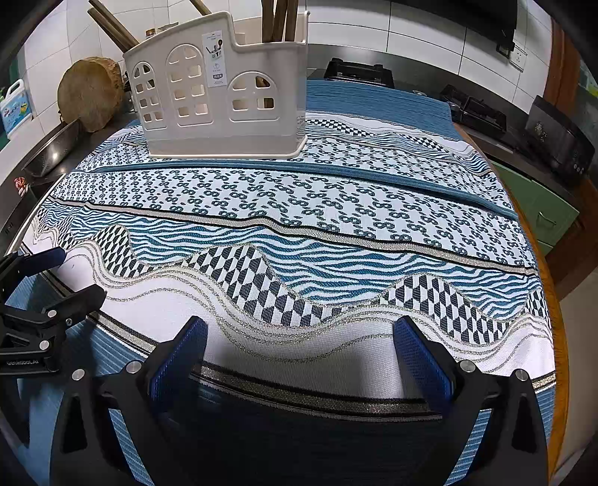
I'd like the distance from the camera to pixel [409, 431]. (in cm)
approximately 7.8 centimetres
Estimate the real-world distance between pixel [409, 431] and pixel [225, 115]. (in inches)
approximately 10.1 inches
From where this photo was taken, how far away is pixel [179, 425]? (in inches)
approximately 3.1 inches
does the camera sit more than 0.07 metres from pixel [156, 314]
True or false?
true
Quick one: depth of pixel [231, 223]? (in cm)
approximately 15.7 centimetres
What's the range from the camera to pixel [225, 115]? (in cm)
approximately 16.9 centimetres
